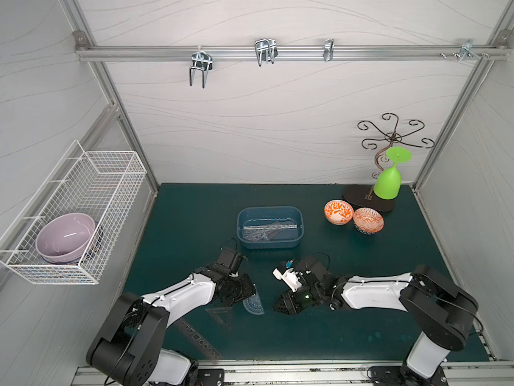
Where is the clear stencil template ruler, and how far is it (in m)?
(263, 233), 1.064 m
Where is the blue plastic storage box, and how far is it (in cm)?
(258, 227), 108.0 cm
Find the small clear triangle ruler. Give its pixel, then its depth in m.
(225, 319), 0.868 m
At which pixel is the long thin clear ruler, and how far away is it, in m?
(265, 227), 1.077 m
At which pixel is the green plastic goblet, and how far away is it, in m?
(388, 184), 0.928 m
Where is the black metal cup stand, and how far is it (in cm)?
(363, 197), 117.3 cm
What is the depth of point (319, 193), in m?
1.22
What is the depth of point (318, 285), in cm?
71.3
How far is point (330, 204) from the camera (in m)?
1.11
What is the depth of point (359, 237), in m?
1.06
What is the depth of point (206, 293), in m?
0.62
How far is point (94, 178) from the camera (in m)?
0.80
